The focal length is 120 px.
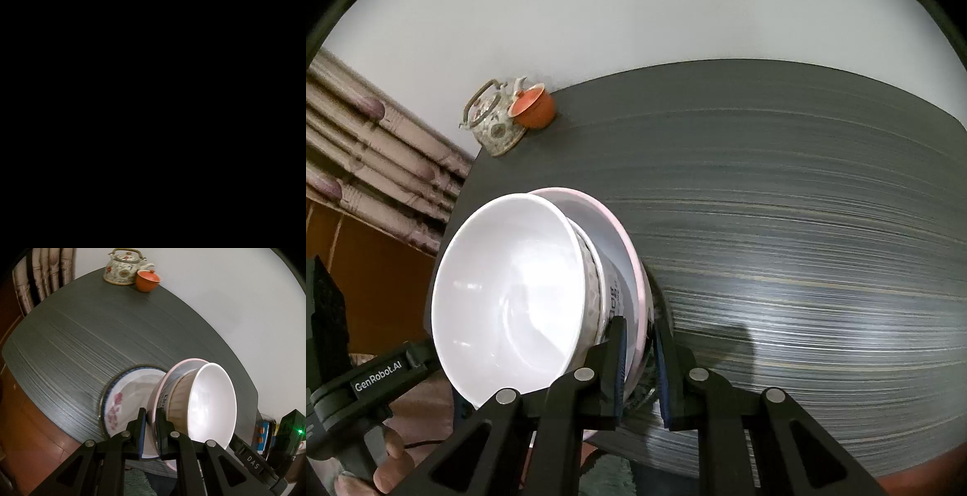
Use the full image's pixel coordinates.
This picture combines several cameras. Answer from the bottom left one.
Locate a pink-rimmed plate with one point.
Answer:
[162,382]

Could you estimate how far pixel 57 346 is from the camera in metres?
0.189

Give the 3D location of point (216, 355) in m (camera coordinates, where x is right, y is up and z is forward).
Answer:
(0.246, 0.089, 0.390)

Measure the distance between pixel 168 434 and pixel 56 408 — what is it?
0.211 metres

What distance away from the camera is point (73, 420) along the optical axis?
0.176 m

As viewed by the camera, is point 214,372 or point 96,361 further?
point 96,361

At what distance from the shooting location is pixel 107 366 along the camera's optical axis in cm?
22.7

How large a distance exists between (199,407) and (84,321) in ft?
0.976

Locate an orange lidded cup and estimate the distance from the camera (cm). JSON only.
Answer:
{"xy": [148, 280], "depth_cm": 26.8}

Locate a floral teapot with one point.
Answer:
(122, 272)

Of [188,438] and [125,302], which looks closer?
[188,438]

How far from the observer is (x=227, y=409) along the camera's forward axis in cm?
14.7

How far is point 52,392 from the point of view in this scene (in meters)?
0.169

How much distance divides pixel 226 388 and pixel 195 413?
5.7cm

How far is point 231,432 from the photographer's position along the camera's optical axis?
136 mm

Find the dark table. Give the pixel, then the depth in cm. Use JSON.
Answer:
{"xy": [76, 340], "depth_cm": 21.1}

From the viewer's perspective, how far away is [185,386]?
104 mm

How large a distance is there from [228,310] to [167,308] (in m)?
0.251

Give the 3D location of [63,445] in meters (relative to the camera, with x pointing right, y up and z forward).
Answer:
(-0.574, -0.437, 0.530)

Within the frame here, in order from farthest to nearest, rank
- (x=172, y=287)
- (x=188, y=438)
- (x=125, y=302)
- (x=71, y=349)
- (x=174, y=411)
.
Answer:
1. (x=172, y=287)
2. (x=125, y=302)
3. (x=71, y=349)
4. (x=174, y=411)
5. (x=188, y=438)

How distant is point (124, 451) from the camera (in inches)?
2.52
